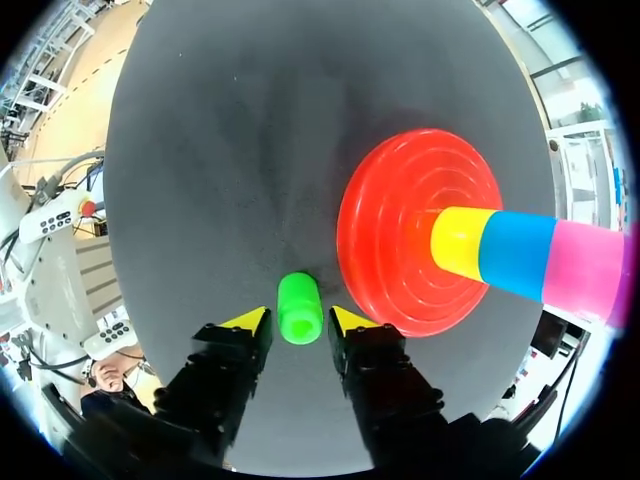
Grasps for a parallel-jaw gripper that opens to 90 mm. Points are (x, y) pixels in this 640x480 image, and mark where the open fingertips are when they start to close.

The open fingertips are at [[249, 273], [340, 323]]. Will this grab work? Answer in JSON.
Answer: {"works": true}

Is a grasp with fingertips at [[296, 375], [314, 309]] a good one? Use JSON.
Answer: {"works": false, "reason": "finger_hits_object"}

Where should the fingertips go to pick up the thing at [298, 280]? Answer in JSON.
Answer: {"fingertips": [[261, 301], [332, 295]]}

